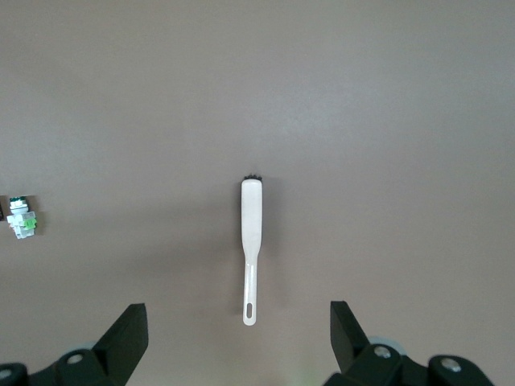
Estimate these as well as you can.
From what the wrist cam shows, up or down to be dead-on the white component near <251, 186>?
Up.
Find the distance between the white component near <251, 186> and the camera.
Around 0.59 m.
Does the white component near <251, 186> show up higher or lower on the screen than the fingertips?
Higher.
